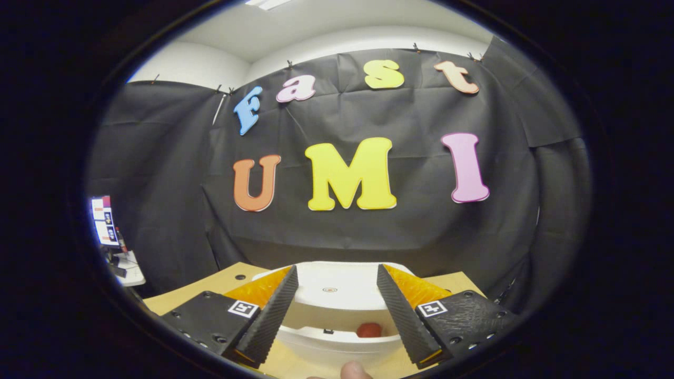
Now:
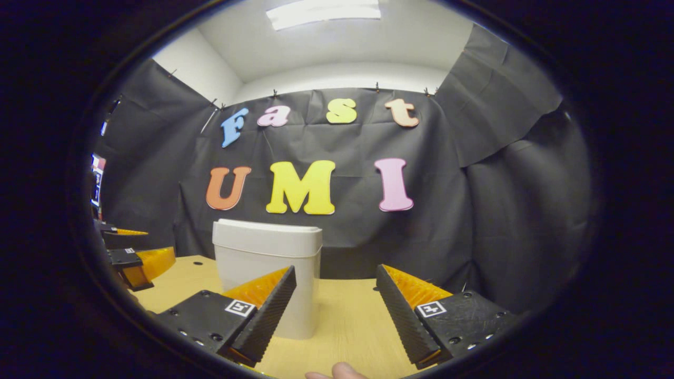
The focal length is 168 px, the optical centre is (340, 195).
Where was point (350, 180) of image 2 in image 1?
[413, 162]
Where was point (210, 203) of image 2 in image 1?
[240, 204]
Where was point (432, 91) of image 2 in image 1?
[477, 57]
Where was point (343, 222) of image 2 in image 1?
[408, 218]
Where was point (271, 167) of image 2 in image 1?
[307, 152]
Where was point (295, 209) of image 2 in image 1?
[345, 204]
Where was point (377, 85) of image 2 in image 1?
[415, 46]
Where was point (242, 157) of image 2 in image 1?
[267, 144]
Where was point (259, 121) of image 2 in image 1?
[278, 97]
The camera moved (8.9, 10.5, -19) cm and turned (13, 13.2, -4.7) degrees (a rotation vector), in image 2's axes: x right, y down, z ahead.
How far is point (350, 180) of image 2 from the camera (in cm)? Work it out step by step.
In image 1: (413, 162)
Lens distortion: too large to triangulate
Depth ~ 83.1 cm
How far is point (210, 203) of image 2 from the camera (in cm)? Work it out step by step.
In image 1: (240, 204)
Lens distortion: too large to triangulate
Depth ~ 80.6 cm
